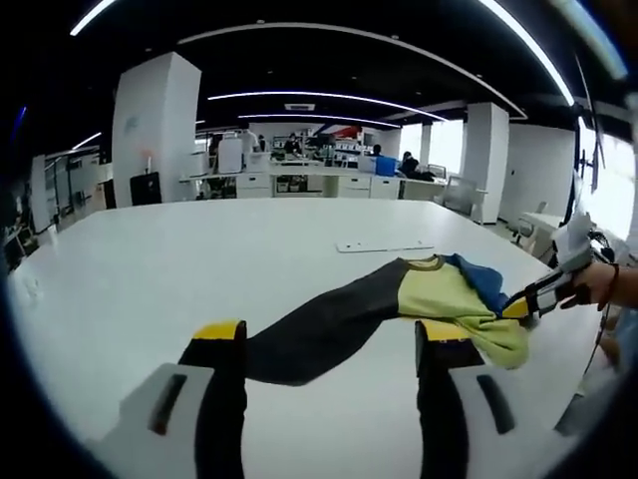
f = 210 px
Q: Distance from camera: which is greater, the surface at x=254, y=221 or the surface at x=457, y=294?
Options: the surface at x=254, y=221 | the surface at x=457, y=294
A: the surface at x=254, y=221
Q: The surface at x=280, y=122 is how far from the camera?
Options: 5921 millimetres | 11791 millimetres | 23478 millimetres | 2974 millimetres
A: 5921 millimetres
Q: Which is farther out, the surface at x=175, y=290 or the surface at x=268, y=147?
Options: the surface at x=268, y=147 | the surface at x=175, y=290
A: the surface at x=268, y=147
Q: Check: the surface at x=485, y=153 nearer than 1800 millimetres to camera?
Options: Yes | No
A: No
